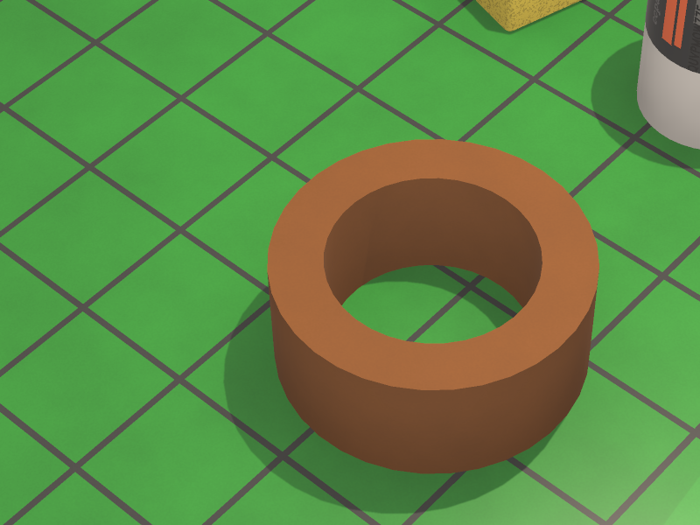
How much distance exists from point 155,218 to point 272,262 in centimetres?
9.5

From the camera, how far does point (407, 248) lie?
735mm

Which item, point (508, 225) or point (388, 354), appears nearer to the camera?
point (388, 354)

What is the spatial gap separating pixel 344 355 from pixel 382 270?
90mm

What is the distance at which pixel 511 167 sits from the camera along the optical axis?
27.94 inches

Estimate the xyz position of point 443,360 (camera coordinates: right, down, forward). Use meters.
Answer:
(0.031, 0.033, 0.653)

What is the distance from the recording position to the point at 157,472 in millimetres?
684

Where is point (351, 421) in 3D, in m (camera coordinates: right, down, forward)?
(0.000, 0.054, 0.671)

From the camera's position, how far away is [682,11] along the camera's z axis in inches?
28.91

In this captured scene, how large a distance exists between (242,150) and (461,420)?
0.586 ft

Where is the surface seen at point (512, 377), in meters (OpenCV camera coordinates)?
(0.054, 0.038, 0.649)

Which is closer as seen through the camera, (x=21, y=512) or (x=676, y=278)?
(x=21, y=512)

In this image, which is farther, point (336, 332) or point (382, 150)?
point (382, 150)

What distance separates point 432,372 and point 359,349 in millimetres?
26

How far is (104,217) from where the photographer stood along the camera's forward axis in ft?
2.505

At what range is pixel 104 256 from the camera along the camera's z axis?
75.0 cm

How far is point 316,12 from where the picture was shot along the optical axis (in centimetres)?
83.8

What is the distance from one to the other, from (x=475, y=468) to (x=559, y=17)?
235 mm

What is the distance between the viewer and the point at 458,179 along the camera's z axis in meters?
0.706

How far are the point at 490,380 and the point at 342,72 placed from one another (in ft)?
0.688

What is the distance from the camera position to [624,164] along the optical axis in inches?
30.52
